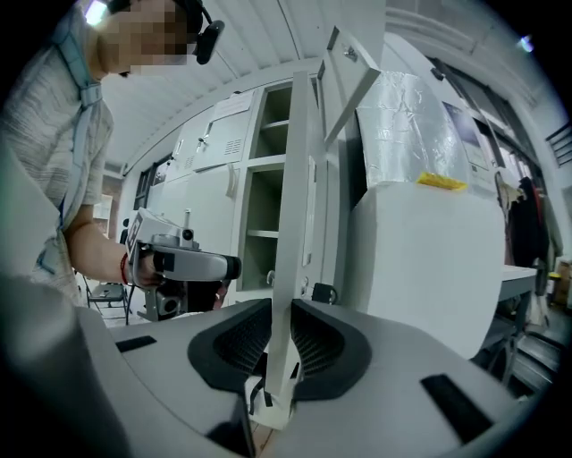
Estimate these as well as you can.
[request] Which is closer: the surface at (x=281, y=122), the surface at (x=204, y=122)? Format: JSON
[reply] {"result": "surface at (x=281, y=122)"}
[request] Would you say the surface at (x=242, y=254) is behind the surface at (x=291, y=199), depth-wise, from the camera's view? Format: JSON
[reply] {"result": true}
[request] How far off is the surface at (x=210, y=211) from whoever took this picture in cm? Format: JSON
[reply] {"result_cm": 45}
[request] The surface at (x=377, y=273) is how far from the camera in cm? Format: JSON
[reply] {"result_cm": 25}
[request] Give me the depth of the surface at (x=376, y=313). (Unit: cm) Format: JSON
[reply] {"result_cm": 24}
[request] So how far is the surface at (x=210, y=211) from the surface at (x=242, y=254) in cm? Format: JSON
[reply] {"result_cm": 20}
